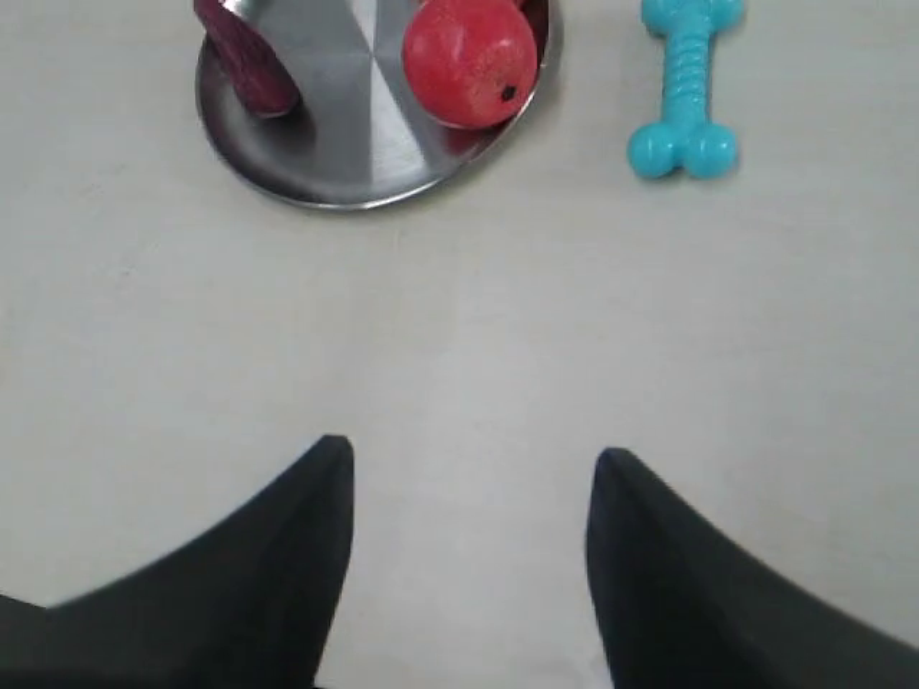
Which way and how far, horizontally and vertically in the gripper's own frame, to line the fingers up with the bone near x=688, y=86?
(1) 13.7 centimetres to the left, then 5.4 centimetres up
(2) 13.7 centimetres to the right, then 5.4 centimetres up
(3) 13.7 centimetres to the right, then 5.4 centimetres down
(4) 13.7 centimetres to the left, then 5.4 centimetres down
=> 2
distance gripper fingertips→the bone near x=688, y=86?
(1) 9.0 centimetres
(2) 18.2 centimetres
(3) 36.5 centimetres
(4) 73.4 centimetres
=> 3
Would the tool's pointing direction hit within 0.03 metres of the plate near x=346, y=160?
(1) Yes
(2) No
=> 2
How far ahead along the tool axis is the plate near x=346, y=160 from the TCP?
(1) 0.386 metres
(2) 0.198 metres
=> 1
